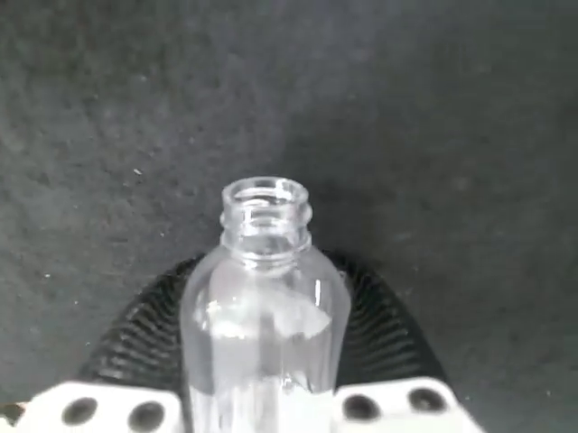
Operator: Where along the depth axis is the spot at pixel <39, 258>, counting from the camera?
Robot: Estimated at 14.1 cm.
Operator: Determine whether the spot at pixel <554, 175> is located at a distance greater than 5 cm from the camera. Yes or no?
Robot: Yes
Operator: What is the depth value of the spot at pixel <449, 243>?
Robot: Somewhere near 11.0 cm.
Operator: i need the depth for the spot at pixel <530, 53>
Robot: Approximately 8.1 cm.
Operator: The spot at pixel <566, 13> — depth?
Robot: About 7.6 cm.
